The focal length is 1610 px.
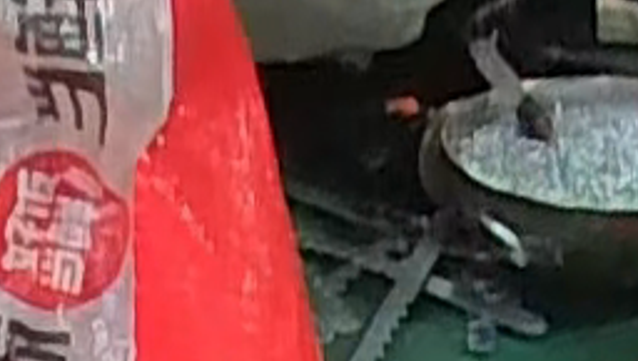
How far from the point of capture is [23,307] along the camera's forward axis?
1.667 feet

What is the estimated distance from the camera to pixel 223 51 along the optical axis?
0.508 meters

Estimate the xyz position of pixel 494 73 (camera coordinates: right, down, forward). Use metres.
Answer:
(0.082, -0.050, 0.753)

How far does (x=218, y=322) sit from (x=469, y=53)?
0.278 meters

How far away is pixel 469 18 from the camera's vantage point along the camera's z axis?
29.33 inches

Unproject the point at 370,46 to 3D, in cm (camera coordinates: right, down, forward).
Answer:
(2.3, -5.9, 71.3)

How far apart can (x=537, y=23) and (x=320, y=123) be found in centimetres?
12.0

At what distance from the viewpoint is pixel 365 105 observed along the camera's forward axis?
2.454 ft

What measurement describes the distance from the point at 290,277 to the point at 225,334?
28mm

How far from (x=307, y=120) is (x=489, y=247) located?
0.107 metres

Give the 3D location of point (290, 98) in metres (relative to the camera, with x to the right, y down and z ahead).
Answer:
(-0.013, -0.037, 0.722)

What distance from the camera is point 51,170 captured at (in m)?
0.507

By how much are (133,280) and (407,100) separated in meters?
0.267

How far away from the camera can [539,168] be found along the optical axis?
28.12 inches

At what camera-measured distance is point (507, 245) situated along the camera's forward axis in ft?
2.205

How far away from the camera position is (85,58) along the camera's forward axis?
47.8cm

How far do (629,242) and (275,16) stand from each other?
0.564ft

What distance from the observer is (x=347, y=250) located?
2.382 feet
